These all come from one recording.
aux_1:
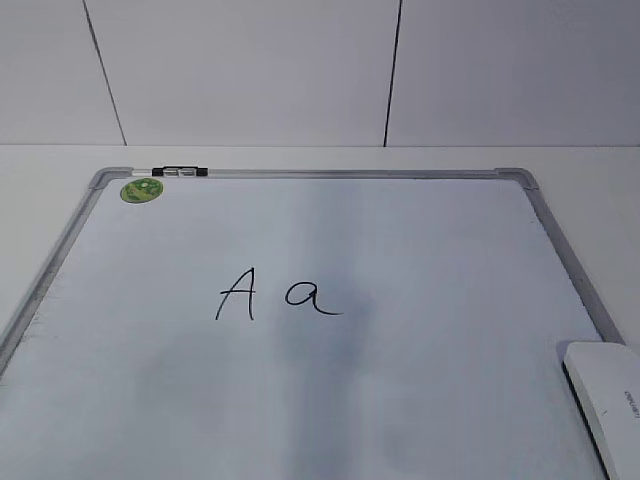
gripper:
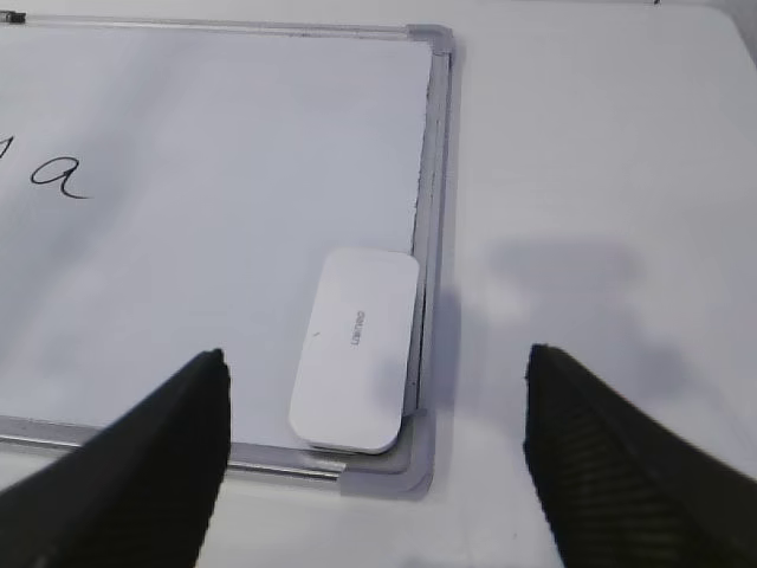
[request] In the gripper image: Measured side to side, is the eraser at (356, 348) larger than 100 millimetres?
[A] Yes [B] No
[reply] B
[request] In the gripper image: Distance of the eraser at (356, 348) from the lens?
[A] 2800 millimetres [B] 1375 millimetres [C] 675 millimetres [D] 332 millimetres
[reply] D
